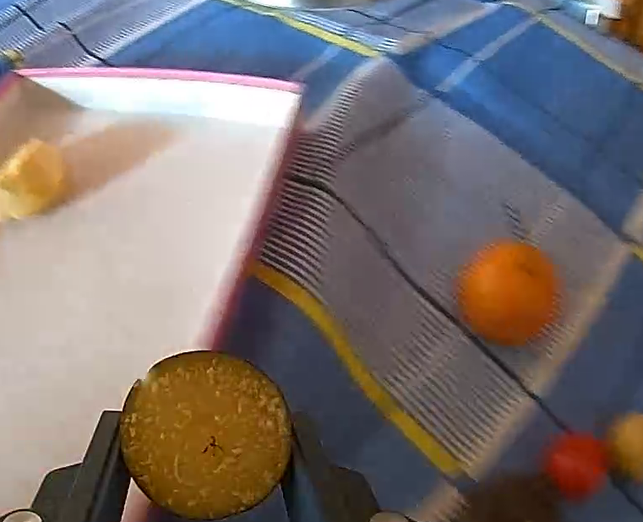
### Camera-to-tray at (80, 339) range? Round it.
Roughly 0.20 meters.

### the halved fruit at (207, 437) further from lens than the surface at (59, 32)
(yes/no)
No.

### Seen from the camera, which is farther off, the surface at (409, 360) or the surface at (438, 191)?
The surface at (438, 191).

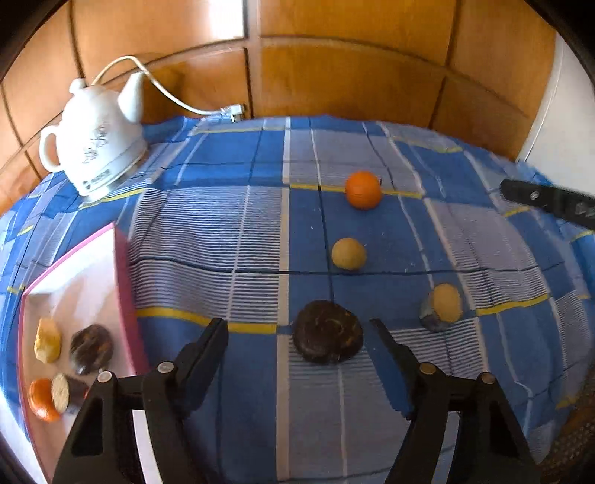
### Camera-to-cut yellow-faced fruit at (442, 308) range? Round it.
Roughly 0.14 meters.

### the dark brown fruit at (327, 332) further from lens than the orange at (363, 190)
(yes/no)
No.

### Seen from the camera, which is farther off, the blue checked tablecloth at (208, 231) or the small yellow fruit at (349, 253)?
The blue checked tablecloth.

